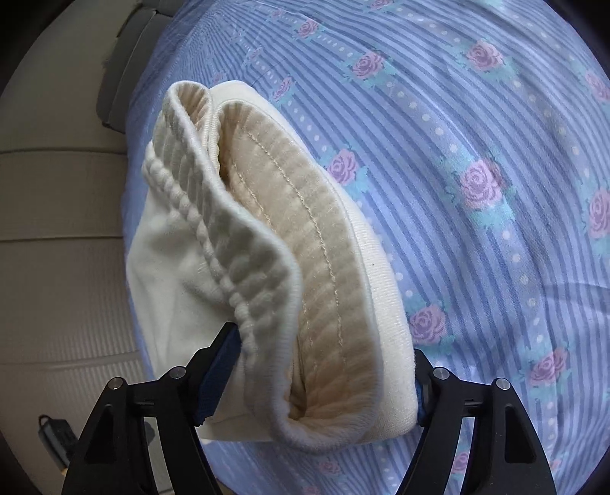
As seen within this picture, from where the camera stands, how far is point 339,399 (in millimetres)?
80

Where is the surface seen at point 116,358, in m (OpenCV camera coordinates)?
(-1.048, 0.547, 0.889)

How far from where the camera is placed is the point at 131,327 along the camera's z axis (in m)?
1.053

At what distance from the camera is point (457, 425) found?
0.145 ft

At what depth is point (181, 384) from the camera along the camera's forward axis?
0.220ft

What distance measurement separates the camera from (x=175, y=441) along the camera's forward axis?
0.040 m

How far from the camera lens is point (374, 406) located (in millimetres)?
70

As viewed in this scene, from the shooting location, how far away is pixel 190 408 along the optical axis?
0.193ft

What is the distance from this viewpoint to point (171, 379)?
7.0 cm

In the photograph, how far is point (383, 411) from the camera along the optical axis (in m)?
0.071
